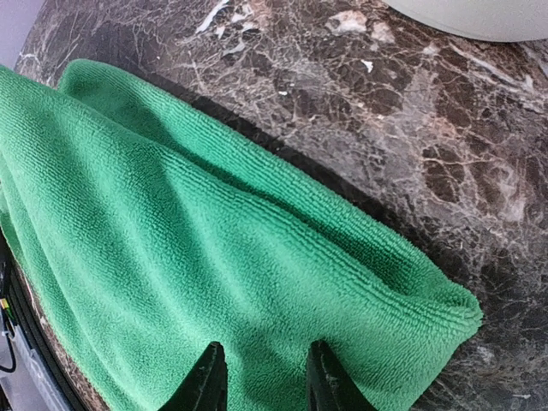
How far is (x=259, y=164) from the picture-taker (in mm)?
103

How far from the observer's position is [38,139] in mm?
103

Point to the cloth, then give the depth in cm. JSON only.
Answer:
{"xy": [215, 258], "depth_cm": 10.1}

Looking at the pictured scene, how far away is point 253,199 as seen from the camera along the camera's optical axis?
0.098 metres

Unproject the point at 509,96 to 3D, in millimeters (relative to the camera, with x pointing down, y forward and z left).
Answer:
(-39, 73, -85)

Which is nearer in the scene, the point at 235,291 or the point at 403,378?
the point at 403,378

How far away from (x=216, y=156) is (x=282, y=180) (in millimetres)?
29

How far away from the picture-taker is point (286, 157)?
0.110 metres

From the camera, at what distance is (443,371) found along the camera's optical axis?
81 millimetres

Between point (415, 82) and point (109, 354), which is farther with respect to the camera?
point (109, 354)

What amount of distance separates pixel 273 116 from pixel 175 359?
0.350 feet

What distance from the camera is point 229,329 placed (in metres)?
0.098

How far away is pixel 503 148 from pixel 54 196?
0.570 ft

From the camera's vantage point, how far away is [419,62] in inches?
3.46

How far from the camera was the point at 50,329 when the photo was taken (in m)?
0.211

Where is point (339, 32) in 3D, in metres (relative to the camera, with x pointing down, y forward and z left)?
(-0.070, 0.101, -0.029)

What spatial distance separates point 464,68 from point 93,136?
5.75 inches
